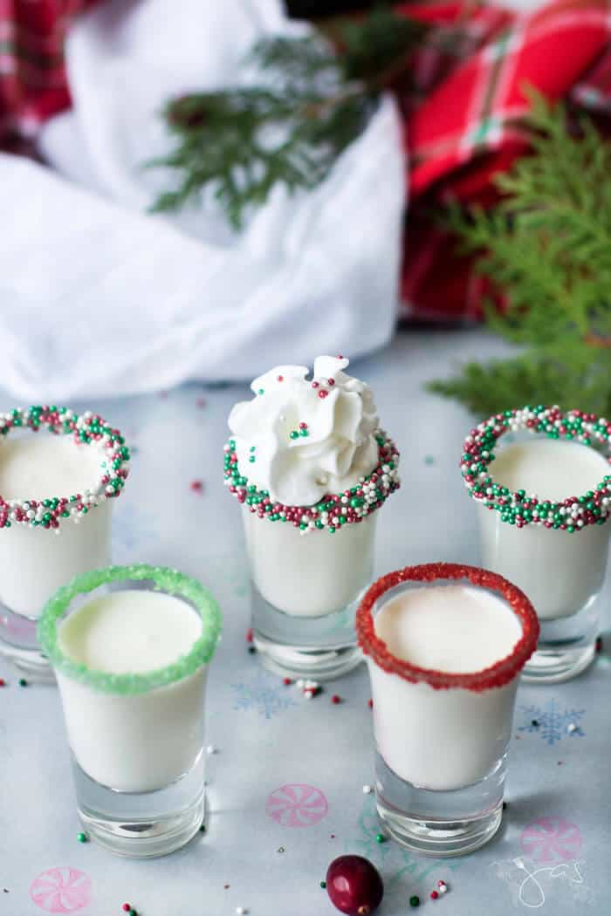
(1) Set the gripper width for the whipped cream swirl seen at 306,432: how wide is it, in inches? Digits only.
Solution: 1.7
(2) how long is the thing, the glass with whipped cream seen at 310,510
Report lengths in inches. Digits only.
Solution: 3.7
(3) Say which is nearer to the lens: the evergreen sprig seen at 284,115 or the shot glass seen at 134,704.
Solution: shot glass
